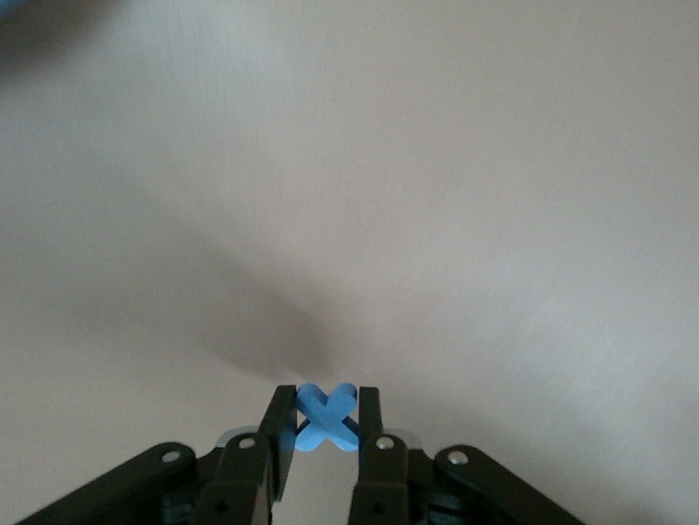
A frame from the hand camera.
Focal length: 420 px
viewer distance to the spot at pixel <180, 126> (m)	0.175
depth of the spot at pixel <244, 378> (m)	0.194
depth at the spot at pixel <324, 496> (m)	0.205
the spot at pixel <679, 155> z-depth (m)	0.184
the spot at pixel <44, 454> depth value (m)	0.196
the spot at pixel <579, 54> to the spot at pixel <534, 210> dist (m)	0.067
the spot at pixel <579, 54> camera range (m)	0.176
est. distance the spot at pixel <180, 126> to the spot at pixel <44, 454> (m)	0.164
